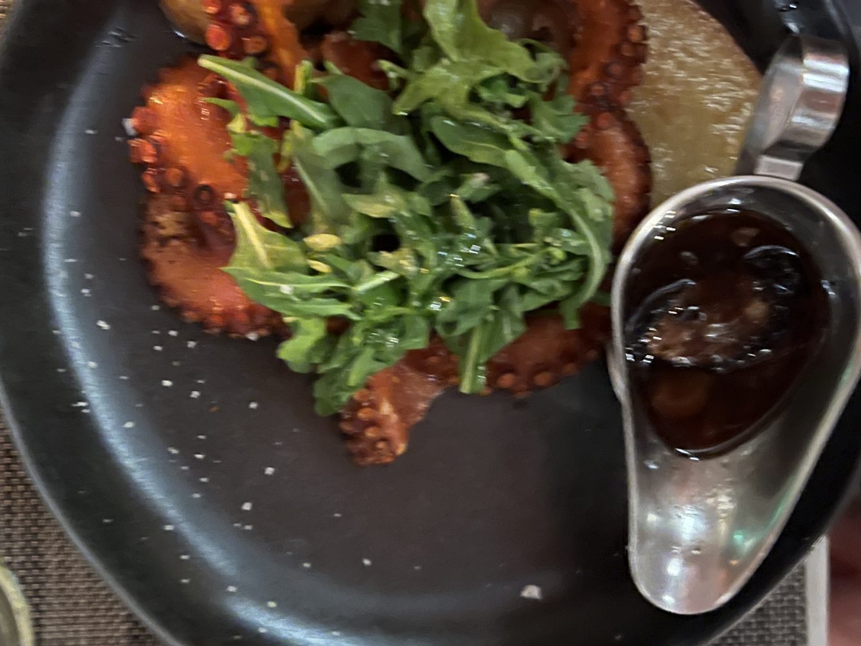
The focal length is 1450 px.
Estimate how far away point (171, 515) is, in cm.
46.2
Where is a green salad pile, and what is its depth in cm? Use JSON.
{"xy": [415, 175], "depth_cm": 42.0}
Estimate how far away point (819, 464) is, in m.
0.45
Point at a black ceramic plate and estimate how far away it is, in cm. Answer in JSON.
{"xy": [241, 426], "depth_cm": 46.3}
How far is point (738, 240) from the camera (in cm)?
44.1
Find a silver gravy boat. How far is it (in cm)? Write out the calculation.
Pixel: (778, 457)
Opposite edges: (689, 611), (823, 41)
Span in pixels = sqrt((823 - 689)^2 + (611 - 41)^2) = 586 px
True span: about 17.4 cm
Distance = focal length * true span / span in pixels = 1450 * 17.4 / 586 = 43.1 cm
